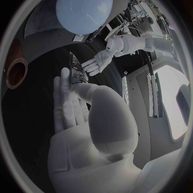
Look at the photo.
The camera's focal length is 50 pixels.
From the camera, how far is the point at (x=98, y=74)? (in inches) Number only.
41.4
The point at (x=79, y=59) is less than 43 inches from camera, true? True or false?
true
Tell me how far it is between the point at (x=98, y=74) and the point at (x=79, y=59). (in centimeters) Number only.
44.9
